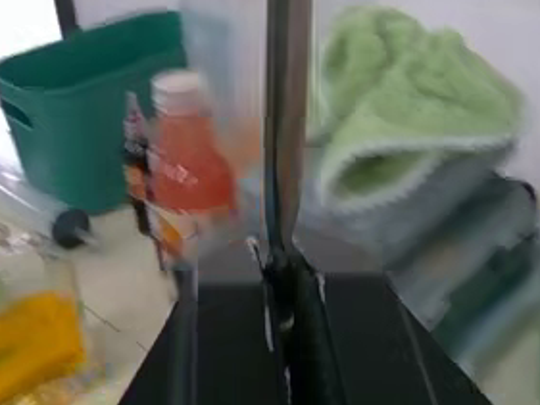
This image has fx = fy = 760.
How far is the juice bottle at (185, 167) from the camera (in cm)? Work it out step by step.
Physical size ~ 5.9 cm
Endpoints: (150, 168), (229, 166)
Size in the image = sqrt((229 - 150)**2 + (168 - 166)**2) = 79 px
Depth = focal length * physical size / size in the image = 760 * 5.9 / 79 = 56.8 cm
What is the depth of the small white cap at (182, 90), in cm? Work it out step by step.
Physical size ~ 4.0 cm
Endpoints: (152, 93), (207, 89)
Size in the image = sqrt((207 - 152)**2 + (93 - 89)**2) = 55 px
Depth = focal length * physical size / size in the image = 760 * 4.0 / 55 = 55.3 cm
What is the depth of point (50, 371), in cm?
51.9
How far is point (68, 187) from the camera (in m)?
0.763
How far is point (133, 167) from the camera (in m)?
0.705
